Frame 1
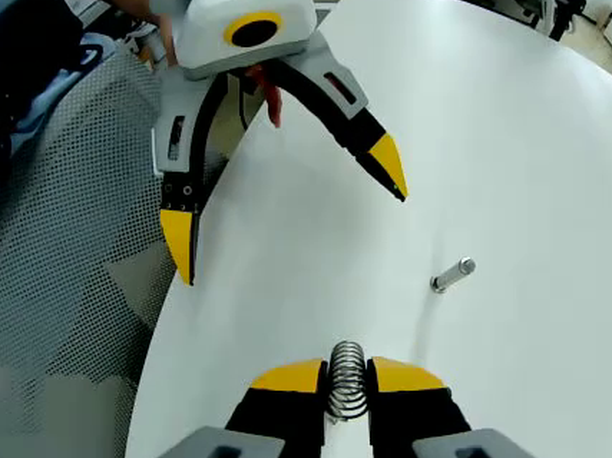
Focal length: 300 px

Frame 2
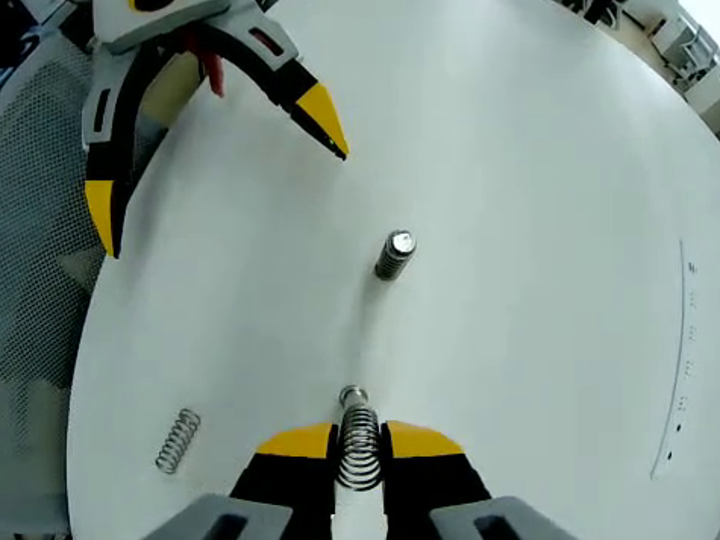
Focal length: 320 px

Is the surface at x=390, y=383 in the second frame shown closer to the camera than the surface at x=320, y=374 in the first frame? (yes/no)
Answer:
No
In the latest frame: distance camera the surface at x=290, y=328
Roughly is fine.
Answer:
20cm
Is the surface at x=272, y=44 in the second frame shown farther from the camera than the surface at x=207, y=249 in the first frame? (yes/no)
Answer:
No
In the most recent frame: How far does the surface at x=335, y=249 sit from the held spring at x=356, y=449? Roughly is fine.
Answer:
14cm
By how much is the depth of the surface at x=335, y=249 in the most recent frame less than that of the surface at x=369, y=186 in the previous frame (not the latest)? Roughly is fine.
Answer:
6cm
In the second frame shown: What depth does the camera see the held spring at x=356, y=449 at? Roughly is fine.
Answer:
10cm
